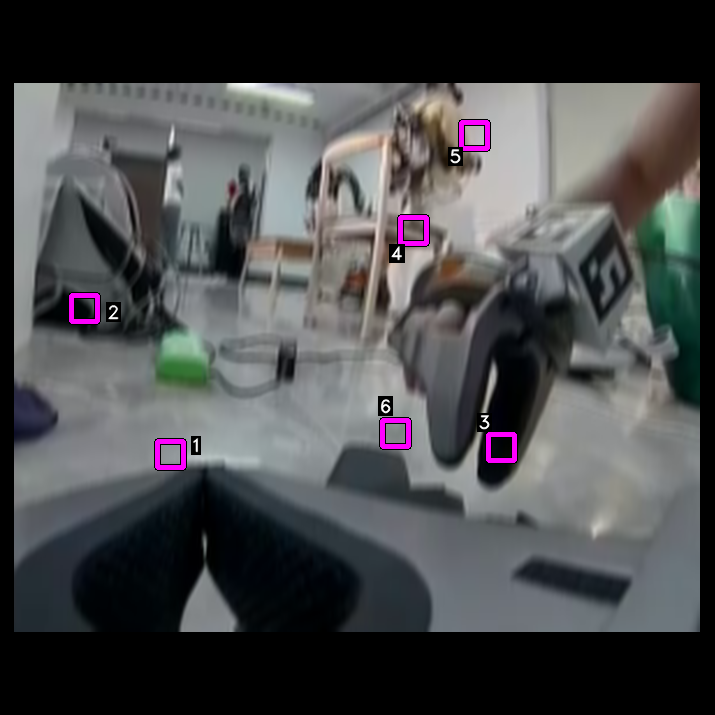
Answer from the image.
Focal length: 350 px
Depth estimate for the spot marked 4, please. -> The spot marked 4 sits about 122.8 cm away.
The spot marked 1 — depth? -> Roughly 31.5 cm.
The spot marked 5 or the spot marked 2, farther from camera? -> That's the spot marked 5.
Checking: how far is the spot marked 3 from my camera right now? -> It's about 27.1 cm away.
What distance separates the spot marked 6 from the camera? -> The camera is 52.1 cm from the spot marked 6.
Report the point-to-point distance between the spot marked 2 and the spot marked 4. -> Straight line: 106.4 cm.
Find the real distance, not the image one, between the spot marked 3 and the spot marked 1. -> Best guess: 28.7 cm.
